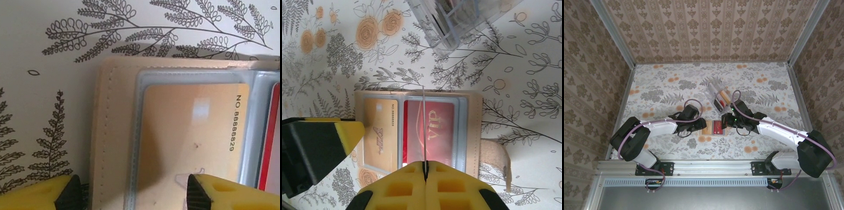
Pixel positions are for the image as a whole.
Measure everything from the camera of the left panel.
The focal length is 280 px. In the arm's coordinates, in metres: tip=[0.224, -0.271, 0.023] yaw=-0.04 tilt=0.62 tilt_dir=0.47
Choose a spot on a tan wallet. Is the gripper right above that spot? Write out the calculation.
Tan wallet: at (112, 128)
Going straight down, the gripper lands at: (131, 185)
Offset right in the picture: about -0.007 m
Offset up in the picture: about 0.022 m
Picture right, in the arm's axes = (cos(yaw), sin(yaw)) = (cos(-0.04), sin(-0.04)) = (0.999, -0.040)
Picture up, in the arm's axes = (-sin(yaw), cos(yaw)) = (0.040, 0.999)
Move = offset right * picture right + offset up * picture up = -0.007 * (0.999, -0.040) + 0.022 * (0.040, 0.999) = (-0.006, 0.022) m
New position = tip + move = (0.224, -0.271) + (-0.006, 0.022) = (0.218, -0.249) m
Distance to move = sqrt((-0.006)^2 + 0.022^2) = 0.023 m
Lined up (within 0.02 m)? 0.023 >= 0.02, so no
